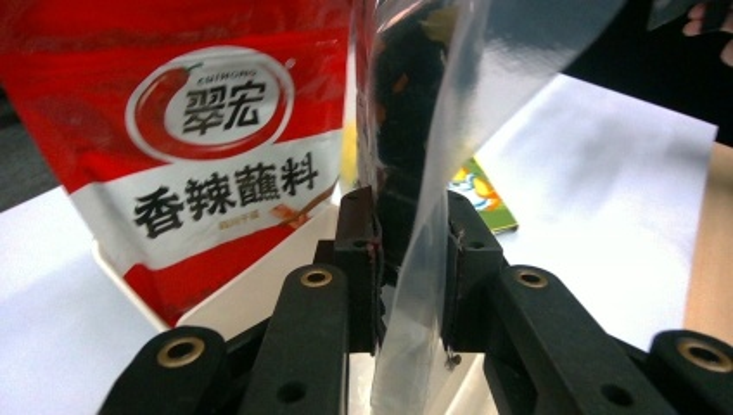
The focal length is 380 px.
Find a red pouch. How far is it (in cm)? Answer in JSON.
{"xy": [177, 95], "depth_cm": 17.4}
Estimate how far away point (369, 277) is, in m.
0.077
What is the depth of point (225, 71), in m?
0.180
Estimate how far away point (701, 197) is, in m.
0.409
